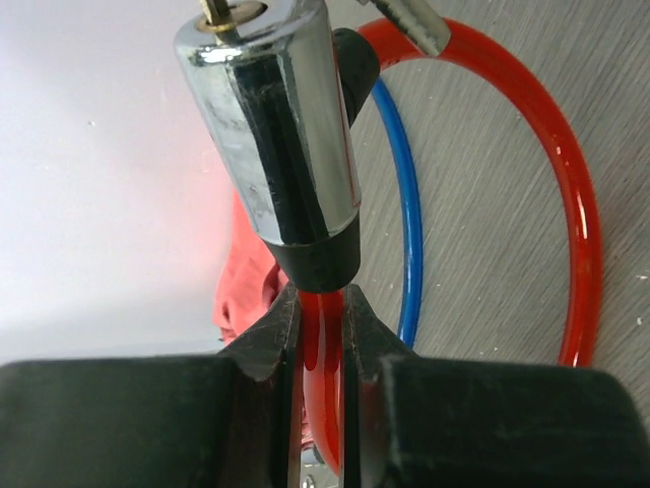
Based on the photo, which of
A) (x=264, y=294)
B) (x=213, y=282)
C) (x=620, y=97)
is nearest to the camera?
(x=620, y=97)

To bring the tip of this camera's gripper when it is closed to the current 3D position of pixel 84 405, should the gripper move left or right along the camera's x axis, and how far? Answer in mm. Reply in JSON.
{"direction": "left", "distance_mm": 17}

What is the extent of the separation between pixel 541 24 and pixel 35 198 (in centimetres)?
62.1

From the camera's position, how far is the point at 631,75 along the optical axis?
169mm

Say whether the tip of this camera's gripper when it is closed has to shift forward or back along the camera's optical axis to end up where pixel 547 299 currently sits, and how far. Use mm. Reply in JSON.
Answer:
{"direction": "forward", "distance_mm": 53}

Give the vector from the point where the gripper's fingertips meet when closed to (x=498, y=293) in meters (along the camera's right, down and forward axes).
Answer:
(0.102, 0.010, 0.080)

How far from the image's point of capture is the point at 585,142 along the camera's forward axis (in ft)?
0.608

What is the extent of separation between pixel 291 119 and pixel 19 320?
77.8 centimetres

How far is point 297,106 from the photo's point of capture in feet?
0.219

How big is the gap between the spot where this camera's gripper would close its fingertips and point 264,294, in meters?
0.270

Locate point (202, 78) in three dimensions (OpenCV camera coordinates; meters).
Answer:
(-0.019, -0.026, 0.063)

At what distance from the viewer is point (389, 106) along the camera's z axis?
31.3 cm

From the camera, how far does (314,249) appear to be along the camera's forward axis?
0.089m

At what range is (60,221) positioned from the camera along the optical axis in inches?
22.75

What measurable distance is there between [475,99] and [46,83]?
0.499 m

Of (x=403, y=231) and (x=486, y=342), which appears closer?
(x=486, y=342)

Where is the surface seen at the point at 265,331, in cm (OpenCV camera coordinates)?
(-1.4, 2.0, 9.5)

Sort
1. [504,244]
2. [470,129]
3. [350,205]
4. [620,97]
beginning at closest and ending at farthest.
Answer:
[350,205], [620,97], [504,244], [470,129]

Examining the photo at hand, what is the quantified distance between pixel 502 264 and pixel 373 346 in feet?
0.548

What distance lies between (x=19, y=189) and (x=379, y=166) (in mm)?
500

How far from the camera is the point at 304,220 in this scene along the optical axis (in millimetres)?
83

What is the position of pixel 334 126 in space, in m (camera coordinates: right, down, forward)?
(0.002, -0.022, 0.075)

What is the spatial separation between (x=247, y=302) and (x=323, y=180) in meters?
0.501

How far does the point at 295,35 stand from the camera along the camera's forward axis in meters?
0.061

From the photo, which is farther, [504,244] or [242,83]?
[504,244]

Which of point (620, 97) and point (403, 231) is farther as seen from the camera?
point (403, 231)

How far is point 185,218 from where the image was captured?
2.134ft
